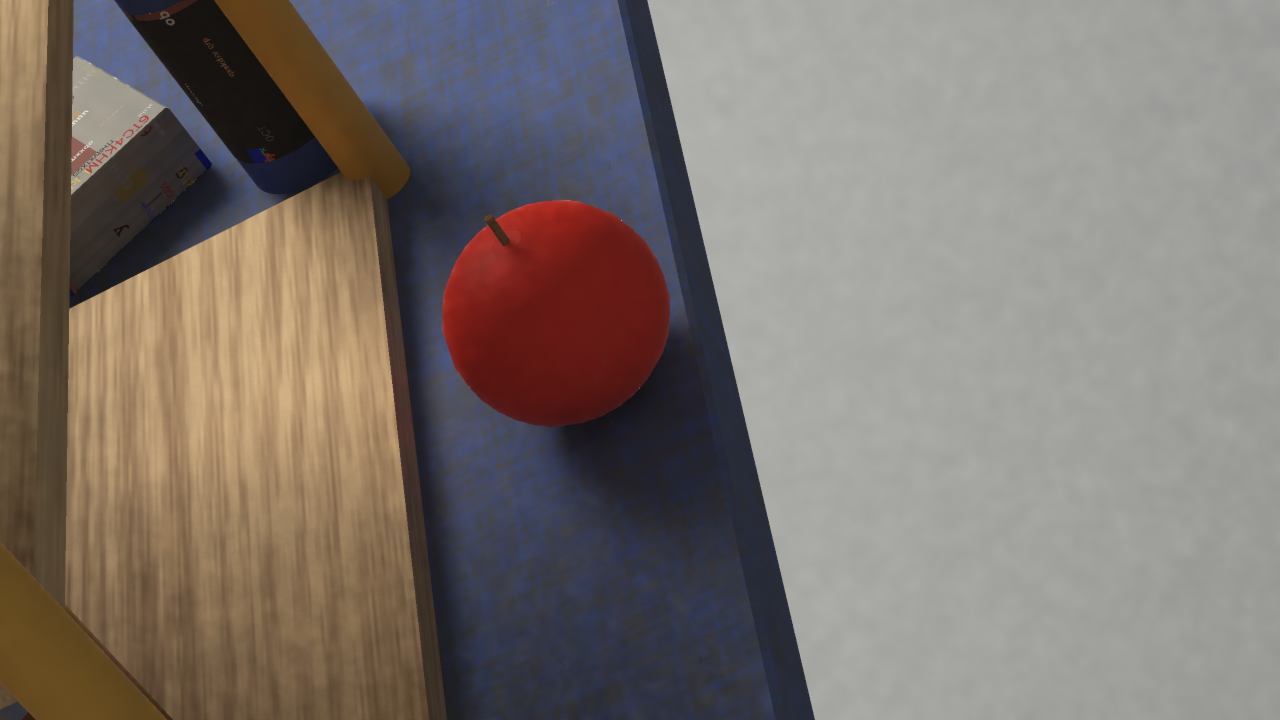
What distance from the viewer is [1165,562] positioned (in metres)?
1.999

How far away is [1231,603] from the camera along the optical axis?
195.1cm

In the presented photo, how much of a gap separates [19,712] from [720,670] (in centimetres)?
17.6

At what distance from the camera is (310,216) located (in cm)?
100.7

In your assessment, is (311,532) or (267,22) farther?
(267,22)

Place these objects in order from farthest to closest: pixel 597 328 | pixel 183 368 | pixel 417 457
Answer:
1. pixel 183 368
2. pixel 417 457
3. pixel 597 328

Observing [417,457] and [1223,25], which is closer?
[417,457]

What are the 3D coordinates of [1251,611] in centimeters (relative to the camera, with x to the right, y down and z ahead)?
(37.8, 15.6, 193.9)

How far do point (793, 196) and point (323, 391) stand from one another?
4.950 ft

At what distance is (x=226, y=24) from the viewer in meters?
0.998

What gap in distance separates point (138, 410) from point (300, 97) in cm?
11.0

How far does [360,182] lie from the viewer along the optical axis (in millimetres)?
1007

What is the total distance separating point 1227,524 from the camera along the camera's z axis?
1996 mm

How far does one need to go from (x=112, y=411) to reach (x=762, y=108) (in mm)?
1575

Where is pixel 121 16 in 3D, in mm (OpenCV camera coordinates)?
(-195, -129, 1179)

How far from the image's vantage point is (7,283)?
0.713 m

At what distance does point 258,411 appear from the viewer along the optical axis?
949 mm

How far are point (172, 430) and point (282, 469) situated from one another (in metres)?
0.056

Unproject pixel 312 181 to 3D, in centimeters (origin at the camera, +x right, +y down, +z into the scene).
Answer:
(-10.9, -5.9, 104.0)

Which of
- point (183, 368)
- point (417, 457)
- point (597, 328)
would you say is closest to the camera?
point (597, 328)

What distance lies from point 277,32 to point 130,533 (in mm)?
161

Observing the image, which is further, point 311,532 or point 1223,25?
point 1223,25

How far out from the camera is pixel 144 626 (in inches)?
35.61
